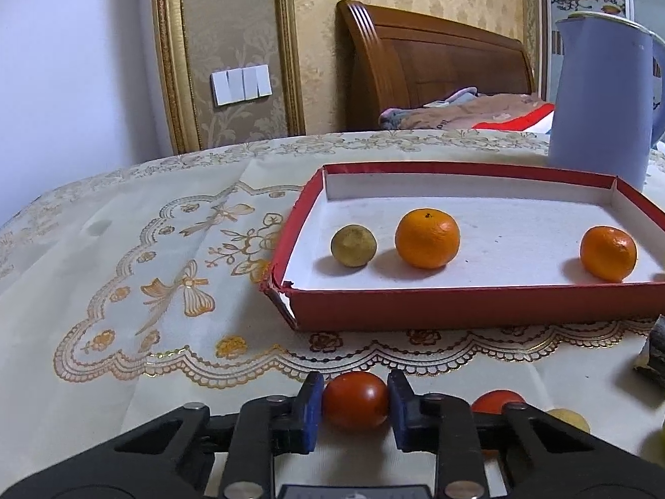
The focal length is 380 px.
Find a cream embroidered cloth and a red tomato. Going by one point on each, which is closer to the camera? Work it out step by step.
Cream embroidered cloth: pixel (125, 274), depth: about 26.6 cm
Red tomato: pixel (357, 397), depth: about 13.0 cm
Comparison: 13.0 < 26.6
Closer to the camera: red tomato
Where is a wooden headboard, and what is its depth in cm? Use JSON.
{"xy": [409, 59], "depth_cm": 118.7}
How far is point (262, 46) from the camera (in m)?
0.825
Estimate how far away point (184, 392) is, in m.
0.170
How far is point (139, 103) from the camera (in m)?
0.727
